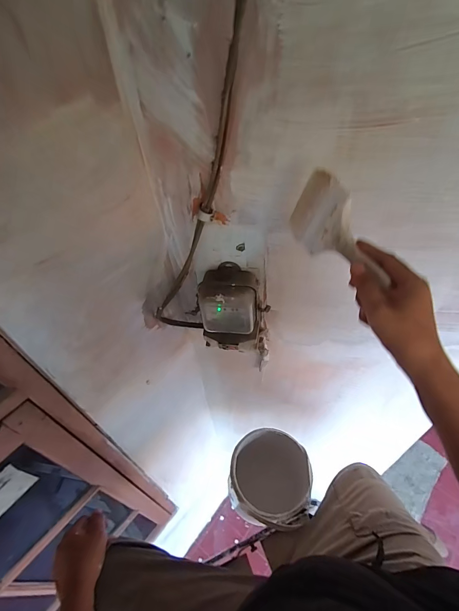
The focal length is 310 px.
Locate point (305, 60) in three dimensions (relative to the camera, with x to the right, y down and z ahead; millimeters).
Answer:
(91, -294, 373)

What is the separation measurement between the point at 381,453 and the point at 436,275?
80.7 cm

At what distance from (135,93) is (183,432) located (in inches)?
38.94

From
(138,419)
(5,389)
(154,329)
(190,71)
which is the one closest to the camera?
(190,71)

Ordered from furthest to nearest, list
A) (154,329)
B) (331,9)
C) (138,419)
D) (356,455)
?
(356,455), (138,419), (154,329), (331,9)

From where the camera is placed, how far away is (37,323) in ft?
1.526

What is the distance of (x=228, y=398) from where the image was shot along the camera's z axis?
1.114 metres

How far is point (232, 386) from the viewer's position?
105.1 centimetres

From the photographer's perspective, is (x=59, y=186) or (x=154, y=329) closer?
(x=59, y=186)

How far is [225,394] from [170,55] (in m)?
0.951

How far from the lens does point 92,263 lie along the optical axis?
0.497m

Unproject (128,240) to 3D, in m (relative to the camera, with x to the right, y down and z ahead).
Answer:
(-0.173, -0.112, 0.531)

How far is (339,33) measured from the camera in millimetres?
349

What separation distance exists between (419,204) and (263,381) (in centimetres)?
62.9

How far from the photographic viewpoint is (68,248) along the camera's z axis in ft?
1.486

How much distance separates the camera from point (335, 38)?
354 millimetres

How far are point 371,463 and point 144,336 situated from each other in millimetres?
957

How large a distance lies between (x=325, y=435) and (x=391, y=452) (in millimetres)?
243

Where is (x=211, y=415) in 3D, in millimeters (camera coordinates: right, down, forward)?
(-68, 412, 1161)

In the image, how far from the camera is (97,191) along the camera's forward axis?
0.450 meters

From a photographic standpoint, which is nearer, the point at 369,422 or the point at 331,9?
the point at 331,9

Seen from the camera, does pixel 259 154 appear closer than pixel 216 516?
Yes

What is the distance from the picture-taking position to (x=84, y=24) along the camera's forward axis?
35.5cm
